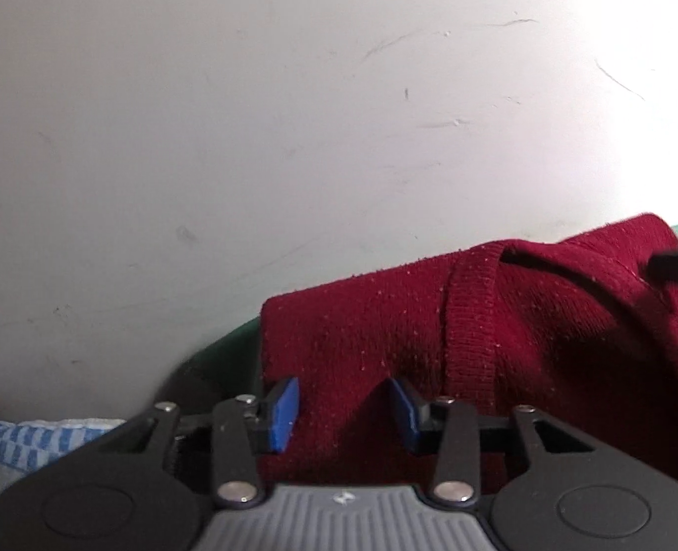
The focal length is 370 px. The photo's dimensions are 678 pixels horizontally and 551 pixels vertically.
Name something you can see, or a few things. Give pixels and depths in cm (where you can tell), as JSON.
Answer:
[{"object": "pale wall", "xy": [286, 138], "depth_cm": 16.1}, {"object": "red knitted garment", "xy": [385, 322]}]

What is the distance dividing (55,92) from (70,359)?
0.225 m

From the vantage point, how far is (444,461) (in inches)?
2.80

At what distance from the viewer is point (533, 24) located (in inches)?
4.95

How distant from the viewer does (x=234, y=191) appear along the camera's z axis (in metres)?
0.177

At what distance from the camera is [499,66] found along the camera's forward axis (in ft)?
0.466

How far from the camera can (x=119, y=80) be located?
0.411 feet

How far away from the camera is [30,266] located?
182 mm

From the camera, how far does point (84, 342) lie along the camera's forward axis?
23.9 cm

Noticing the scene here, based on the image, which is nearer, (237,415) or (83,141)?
(237,415)

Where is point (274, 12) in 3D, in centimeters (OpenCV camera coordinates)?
(-2.6, -10.5, 11.9)

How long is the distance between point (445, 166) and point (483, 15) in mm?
82

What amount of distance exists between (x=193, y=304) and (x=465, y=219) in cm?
17.5

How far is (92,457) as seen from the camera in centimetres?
6.0

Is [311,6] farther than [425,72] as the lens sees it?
No

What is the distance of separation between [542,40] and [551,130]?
52 millimetres

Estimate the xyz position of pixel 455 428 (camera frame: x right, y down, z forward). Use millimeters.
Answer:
(29, 38, 85)

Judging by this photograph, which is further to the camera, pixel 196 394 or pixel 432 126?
pixel 196 394
